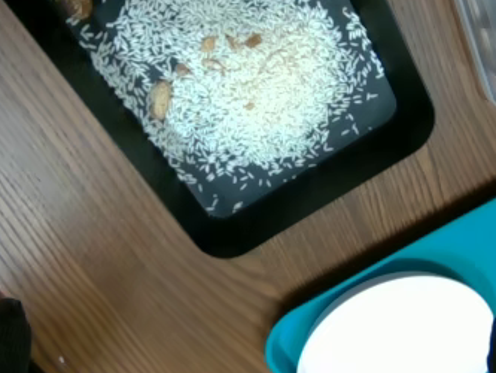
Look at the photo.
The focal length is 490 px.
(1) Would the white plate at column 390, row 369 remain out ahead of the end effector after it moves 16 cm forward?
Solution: yes
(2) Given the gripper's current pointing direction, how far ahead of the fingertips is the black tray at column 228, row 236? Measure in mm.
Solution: 235
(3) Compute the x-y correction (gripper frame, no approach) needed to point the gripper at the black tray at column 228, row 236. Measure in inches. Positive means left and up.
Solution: 1.0, -5.8
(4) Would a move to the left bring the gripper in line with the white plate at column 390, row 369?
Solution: no
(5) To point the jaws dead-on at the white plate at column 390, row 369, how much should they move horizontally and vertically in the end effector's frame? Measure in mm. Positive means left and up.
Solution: -121, -311
